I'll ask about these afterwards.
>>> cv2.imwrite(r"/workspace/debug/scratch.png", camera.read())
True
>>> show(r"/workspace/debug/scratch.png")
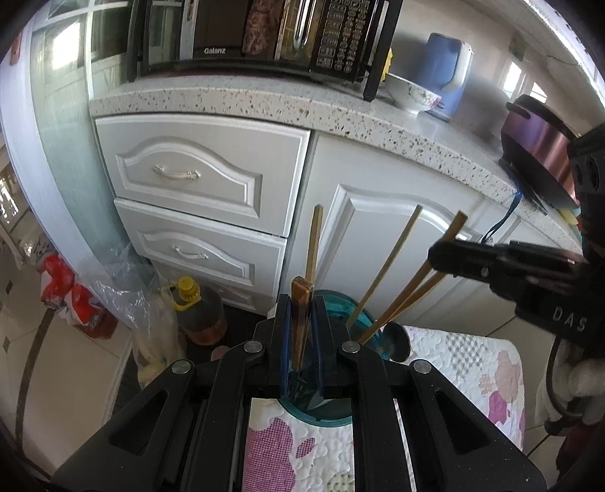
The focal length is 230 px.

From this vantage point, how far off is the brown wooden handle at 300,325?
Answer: Maybe 4.6 inches.
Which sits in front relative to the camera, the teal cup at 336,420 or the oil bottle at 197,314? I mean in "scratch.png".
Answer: Looks like the teal cup.
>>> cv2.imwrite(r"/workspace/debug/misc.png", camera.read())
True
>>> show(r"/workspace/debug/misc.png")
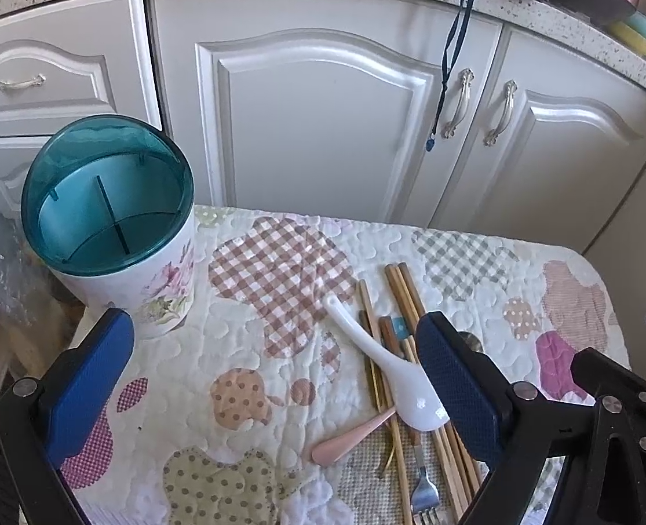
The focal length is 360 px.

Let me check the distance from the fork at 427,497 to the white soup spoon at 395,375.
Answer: ~4.1 inches
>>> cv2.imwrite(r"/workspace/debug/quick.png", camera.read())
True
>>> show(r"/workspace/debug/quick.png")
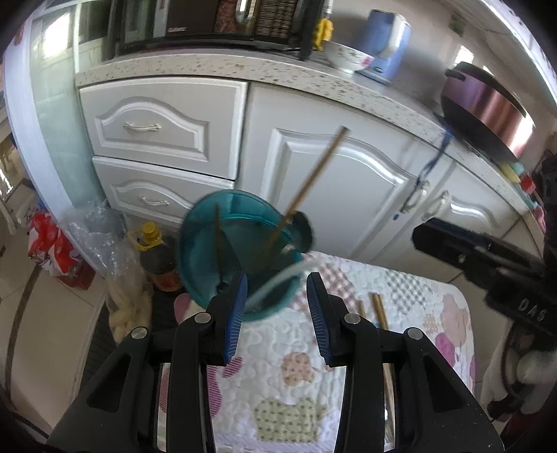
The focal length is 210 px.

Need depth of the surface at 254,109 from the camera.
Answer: 13.6 inches or so.
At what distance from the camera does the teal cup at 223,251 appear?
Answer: 8.9 inches, roughly.
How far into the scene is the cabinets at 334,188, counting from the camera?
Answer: The depth is 17.9 inches.
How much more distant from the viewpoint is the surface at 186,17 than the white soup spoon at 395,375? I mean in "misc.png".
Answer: My estimate is 2.4 inches.
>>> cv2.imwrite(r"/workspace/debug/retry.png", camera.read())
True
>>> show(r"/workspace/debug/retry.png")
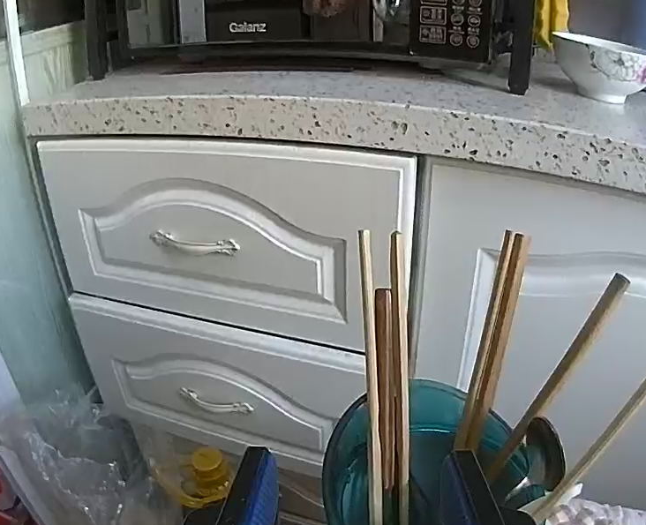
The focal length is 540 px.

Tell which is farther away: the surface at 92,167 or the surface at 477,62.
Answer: The surface at 92,167 lies farther out.
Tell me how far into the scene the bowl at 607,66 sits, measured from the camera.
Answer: Its depth is about 18.3 inches.
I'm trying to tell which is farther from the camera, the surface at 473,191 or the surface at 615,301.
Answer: The farther one is the surface at 473,191.
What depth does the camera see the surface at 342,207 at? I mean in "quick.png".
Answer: I'd say 19.4 inches.
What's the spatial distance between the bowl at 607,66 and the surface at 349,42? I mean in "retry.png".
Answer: About 10.3 inches apart.
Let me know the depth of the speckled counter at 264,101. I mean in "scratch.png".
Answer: It's about 10.5 inches away.
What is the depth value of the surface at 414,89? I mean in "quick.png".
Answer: Approximately 21.9 inches.
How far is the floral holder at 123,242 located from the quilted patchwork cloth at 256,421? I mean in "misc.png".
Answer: Roughly 6.3 inches.
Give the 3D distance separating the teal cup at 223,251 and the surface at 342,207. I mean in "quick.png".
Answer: I'd say 13.7 inches.
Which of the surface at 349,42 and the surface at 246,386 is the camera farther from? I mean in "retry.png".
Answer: The surface at 246,386 sits farther back.
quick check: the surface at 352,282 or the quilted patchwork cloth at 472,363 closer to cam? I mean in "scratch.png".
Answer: Closer: the quilted patchwork cloth at 472,363
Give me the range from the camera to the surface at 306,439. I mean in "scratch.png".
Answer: That's 8.8 inches.
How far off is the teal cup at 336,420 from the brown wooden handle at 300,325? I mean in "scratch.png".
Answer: Somewhere around 4.7 inches.
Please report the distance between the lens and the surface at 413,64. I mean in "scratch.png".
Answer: Maybe 17.8 inches.
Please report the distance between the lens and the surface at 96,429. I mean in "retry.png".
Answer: About 22.3 inches from the camera.
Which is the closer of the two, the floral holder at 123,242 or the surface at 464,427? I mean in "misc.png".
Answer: The surface at 464,427 is closer.
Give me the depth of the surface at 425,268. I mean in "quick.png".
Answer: It's about 24.7 inches away.
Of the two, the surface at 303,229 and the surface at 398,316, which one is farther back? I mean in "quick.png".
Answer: It would be the surface at 398,316.
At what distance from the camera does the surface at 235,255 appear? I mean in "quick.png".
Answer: Depth: 9.1 inches.
